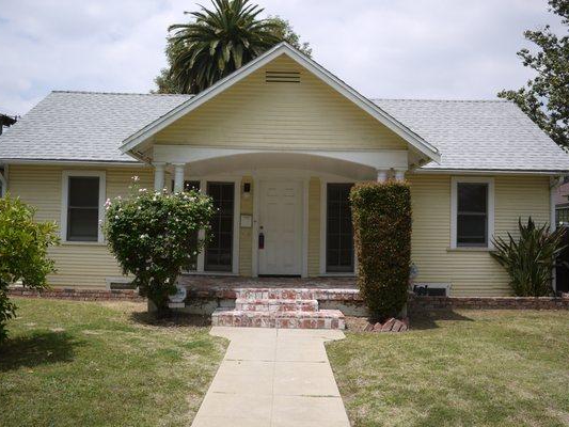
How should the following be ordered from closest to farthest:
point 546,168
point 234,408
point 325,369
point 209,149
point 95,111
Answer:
point 234,408 < point 325,369 < point 209,149 < point 546,168 < point 95,111

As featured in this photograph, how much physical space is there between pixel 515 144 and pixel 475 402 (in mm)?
9855

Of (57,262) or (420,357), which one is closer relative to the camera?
(420,357)

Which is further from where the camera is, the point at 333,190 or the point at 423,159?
the point at 333,190

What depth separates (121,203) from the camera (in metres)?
9.71

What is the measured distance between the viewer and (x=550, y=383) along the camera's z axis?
6.29m

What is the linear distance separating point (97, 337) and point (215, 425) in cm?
354

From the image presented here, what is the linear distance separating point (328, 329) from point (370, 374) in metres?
2.70

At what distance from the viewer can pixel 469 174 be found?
1295 cm

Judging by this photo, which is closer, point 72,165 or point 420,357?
point 420,357

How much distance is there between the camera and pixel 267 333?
8.95 metres

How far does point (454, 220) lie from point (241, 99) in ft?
19.4

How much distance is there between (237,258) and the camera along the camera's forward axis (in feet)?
44.1

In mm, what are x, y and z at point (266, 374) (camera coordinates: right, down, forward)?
(-223, 1975, 6709)

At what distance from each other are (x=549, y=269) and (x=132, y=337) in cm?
937

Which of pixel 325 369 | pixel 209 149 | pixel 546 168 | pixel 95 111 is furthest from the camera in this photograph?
pixel 95 111

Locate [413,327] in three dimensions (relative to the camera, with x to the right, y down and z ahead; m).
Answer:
(2.30, 2.02, 9.69)

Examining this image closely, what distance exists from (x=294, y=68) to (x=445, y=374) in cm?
676

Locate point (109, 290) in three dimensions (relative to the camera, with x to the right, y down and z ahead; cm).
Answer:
(-371, 164, 1160)

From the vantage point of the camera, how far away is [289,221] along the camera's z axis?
1351 cm

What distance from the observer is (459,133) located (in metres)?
14.5

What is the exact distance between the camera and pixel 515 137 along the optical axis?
14.3m

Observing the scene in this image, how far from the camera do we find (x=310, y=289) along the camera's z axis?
10598 millimetres
